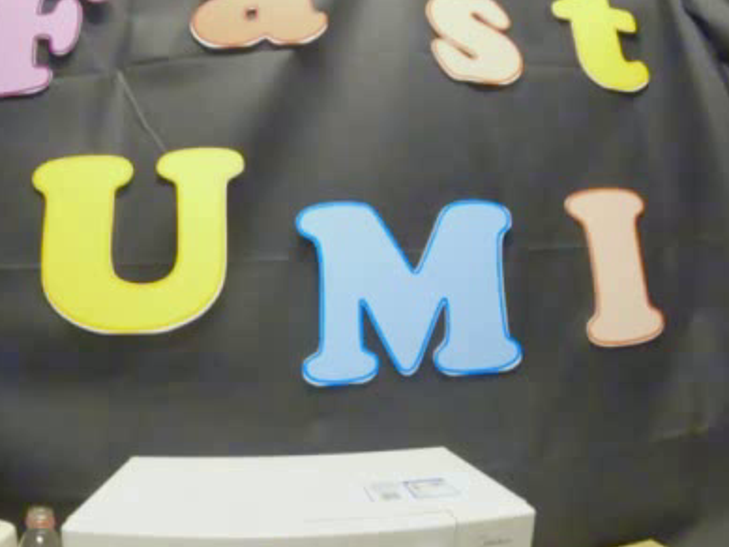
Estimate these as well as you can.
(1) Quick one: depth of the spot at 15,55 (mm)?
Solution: 952mm
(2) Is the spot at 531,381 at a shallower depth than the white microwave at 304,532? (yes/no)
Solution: no
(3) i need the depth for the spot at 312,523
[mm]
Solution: 498mm
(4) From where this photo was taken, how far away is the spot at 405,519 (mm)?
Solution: 509mm
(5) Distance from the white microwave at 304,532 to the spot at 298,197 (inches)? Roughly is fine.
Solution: 25in
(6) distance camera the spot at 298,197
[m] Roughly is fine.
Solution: 0.98m
